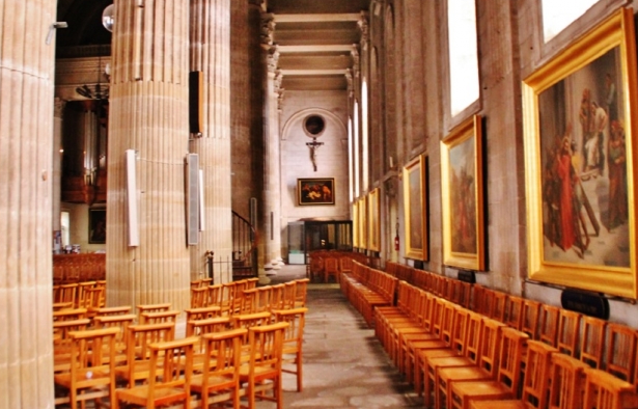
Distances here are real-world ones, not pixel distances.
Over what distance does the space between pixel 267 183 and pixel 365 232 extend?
192 inches

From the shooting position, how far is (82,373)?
4972 mm

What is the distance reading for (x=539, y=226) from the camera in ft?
21.7

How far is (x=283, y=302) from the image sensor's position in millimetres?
9334

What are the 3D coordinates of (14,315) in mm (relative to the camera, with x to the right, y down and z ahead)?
(-1763, 638, 3406)

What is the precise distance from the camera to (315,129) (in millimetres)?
38004

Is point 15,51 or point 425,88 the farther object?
point 425,88

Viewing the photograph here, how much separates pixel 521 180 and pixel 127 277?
5.23 metres

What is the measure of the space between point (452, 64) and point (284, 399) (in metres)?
7.40

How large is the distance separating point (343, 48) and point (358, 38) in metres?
1.04

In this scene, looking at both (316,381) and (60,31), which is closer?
(316,381)

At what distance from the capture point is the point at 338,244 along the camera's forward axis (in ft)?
118

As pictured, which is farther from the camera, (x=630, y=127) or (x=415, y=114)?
(x=415, y=114)

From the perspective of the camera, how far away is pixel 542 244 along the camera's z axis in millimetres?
6603

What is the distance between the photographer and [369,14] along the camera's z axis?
83.2 feet

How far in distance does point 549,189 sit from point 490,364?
2.33 meters

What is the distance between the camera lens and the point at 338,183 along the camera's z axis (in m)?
37.6

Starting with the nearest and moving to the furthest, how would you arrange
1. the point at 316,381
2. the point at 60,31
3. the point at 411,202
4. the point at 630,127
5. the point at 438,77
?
the point at 630,127 < the point at 316,381 < the point at 438,77 < the point at 411,202 < the point at 60,31

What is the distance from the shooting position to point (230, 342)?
5.06 metres

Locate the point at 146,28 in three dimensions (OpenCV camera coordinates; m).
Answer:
(-2.32, -2.37, 7.79)

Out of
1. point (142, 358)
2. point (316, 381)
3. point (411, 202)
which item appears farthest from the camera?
point (411, 202)

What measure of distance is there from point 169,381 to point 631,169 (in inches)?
159

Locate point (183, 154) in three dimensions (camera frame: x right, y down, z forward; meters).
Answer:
(-1.90, -0.71, 8.12)
